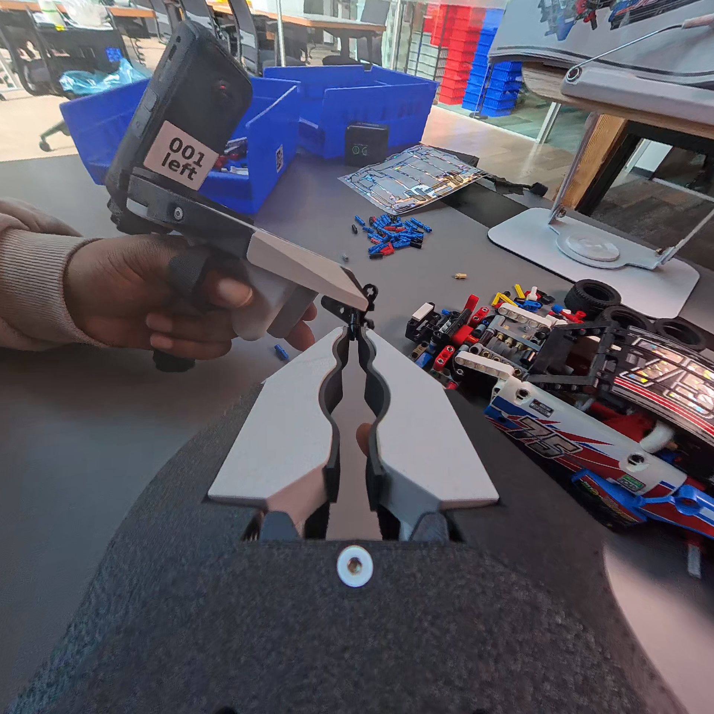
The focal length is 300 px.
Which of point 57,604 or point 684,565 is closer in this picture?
point 57,604

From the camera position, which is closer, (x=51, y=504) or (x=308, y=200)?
(x=51, y=504)

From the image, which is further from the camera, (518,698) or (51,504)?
(51,504)

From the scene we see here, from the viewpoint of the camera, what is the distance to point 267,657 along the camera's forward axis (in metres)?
0.04

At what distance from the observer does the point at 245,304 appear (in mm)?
156

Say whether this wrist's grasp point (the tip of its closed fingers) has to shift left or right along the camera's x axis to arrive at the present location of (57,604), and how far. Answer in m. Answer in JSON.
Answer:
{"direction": "left", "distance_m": 0.145}

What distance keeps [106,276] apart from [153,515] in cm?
16.4

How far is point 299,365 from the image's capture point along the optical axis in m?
0.10

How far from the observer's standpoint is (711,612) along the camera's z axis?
0.518 ft

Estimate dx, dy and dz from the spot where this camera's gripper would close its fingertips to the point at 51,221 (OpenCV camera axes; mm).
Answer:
(-203, -75, 46)

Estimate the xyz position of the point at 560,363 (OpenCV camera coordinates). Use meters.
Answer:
(0.134, 0.004, 0.197)

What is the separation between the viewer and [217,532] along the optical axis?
0.189 feet

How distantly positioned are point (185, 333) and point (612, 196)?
3.33m

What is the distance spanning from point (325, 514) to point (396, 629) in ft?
0.48

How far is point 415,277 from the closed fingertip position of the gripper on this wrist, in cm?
21.2

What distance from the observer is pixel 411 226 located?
408mm

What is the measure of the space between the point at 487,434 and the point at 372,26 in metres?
3.76

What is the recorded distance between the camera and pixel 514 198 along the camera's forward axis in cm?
50.3

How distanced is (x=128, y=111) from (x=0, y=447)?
460 millimetres

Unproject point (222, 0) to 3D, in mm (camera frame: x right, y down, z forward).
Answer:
(-1429, -3789, 3185)

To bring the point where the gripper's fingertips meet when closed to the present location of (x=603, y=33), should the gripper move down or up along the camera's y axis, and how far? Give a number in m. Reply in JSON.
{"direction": "up", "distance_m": 0.279}

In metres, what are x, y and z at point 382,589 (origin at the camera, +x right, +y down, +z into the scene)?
(0.004, 0.036, 0.047)

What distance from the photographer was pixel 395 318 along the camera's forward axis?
0.29m

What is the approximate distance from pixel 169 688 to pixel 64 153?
342.9 cm

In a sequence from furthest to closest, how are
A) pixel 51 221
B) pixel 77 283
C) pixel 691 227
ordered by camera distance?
pixel 691 227, pixel 51 221, pixel 77 283

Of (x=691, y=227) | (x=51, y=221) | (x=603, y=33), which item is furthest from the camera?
(x=691, y=227)

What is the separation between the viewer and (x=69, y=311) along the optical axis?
0.18 meters
